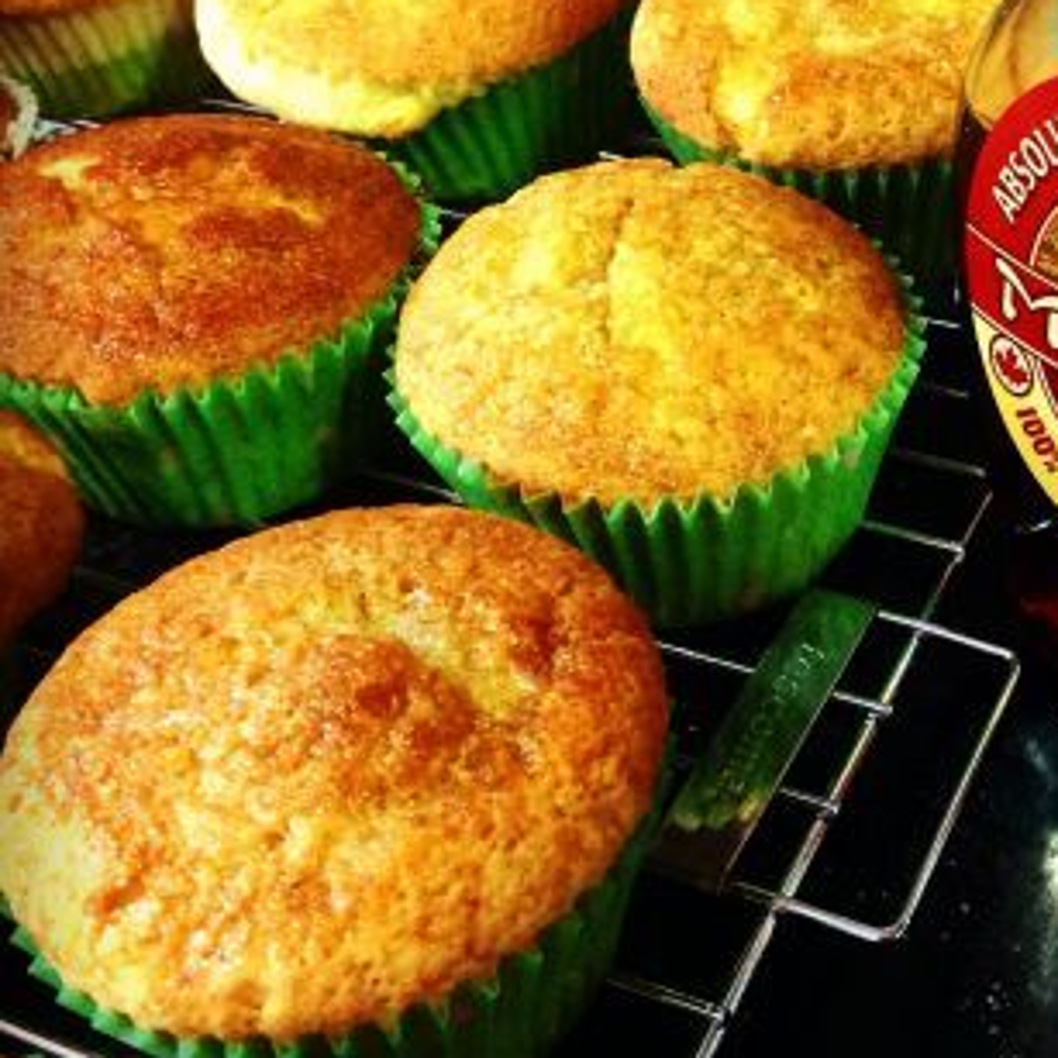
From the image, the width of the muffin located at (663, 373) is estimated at three inches.
